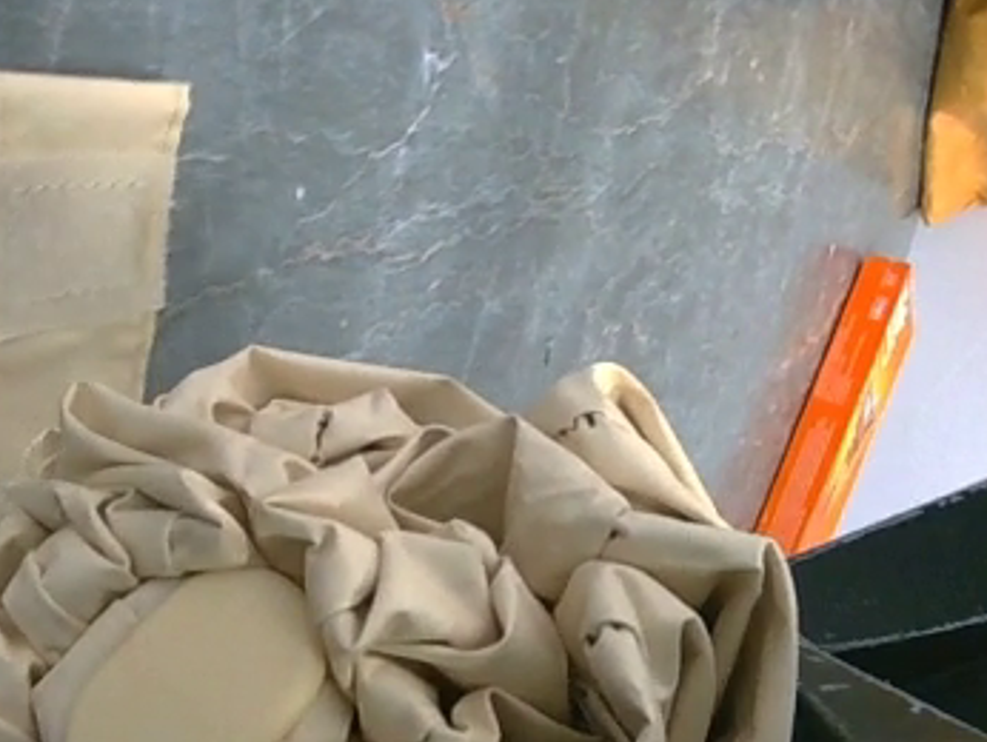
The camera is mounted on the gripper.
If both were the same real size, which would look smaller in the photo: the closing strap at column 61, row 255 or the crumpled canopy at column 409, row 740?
the closing strap
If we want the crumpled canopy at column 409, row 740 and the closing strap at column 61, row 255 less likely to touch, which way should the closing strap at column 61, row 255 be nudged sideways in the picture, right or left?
left
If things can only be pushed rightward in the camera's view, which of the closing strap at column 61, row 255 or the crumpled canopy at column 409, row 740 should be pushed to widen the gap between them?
the crumpled canopy
